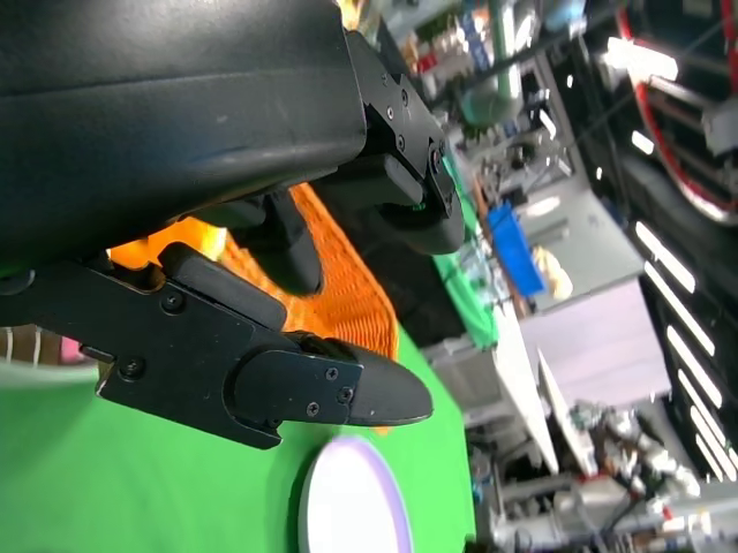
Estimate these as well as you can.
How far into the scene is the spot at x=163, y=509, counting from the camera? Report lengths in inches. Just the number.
12.1
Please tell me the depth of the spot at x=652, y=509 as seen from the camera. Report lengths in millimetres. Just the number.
2476
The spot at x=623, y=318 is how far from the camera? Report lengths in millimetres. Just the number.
4278
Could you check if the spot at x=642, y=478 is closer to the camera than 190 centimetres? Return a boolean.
false
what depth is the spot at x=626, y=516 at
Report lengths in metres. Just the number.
2.481
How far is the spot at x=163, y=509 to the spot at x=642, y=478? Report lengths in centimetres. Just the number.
293.3
